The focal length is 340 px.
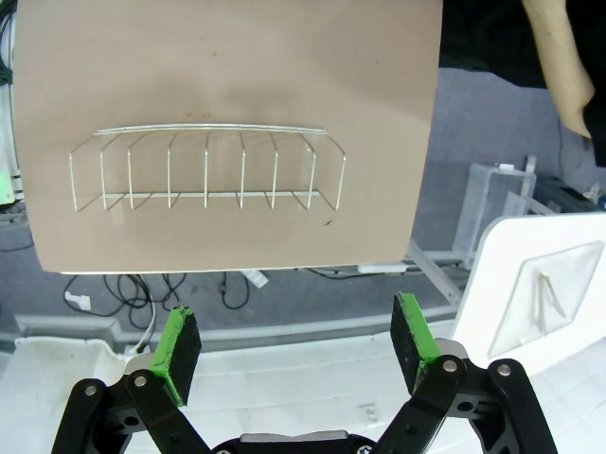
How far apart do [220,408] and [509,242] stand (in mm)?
1300

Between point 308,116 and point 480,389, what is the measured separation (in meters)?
0.396

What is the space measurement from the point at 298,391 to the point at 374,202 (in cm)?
124.0

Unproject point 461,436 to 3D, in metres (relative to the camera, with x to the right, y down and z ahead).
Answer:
(0.677, 0.892, 1.216)

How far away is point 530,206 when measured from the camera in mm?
1601

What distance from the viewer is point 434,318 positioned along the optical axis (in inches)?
76.63

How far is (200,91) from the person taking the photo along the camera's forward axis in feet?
1.268

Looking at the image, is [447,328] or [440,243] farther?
[447,328]

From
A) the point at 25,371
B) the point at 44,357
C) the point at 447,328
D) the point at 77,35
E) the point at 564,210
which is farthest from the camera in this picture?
the point at 447,328

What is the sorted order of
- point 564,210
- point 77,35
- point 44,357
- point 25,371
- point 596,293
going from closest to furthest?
1. point 77,35
2. point 596,293
3. point 25,371
4. point 44,357
5. point 564,210

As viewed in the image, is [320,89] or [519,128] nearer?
[320,89]

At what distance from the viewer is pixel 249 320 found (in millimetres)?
1648

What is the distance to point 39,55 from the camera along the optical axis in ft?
1.004

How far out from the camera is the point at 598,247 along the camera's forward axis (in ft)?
2.347

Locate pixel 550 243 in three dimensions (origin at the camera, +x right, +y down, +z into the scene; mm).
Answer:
(555, 23, 646)

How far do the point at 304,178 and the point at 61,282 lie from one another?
1.531 meters

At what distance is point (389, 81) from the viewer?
1.400ft

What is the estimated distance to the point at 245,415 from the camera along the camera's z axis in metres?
1.314

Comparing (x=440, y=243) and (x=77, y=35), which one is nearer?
(x=77, y=35)

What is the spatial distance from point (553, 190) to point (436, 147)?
2.579ft

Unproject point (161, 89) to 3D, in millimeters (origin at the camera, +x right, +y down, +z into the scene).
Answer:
(-180, -178, 374)

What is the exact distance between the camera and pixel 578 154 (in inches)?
65.60

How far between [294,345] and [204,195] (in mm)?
1441
